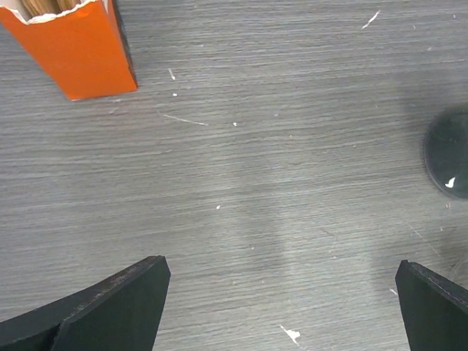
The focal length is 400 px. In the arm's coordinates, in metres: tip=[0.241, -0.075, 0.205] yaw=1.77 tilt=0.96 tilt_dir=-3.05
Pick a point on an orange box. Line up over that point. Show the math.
Orange box: pixel (72, 40)
Spot straight below the gripper: (249, 260)
Gap right in the picture ≈ -0.111 m
Gap up in the picture ≈ 0.131 m
Picture right, in the arm's axes = (cos(yaw), sin(yaw)) = (cos(1.77), sin(1.77)) = (-0.198, 0.980)
Picture up, in the arm's axes = (-sin(yaw), cos(yaw)) = (-0.980, -0.198)
Move = gap right × picture right + gap up × picture up = -0.111 × (-0.198, 0.980) + 0.131 × (-0.980, -0.198) = (-0.106, -0.135) m
Target = tip + move = (0.241, -0.075) + (-0.106, -0.135) = (0.135, -0.210) m
Distance to move = √((-0.106)² + (-0.135)²) = 0.172 m
Lined up to begin with (within 0.02 m)? 0.172 ≥ 0.02, so no
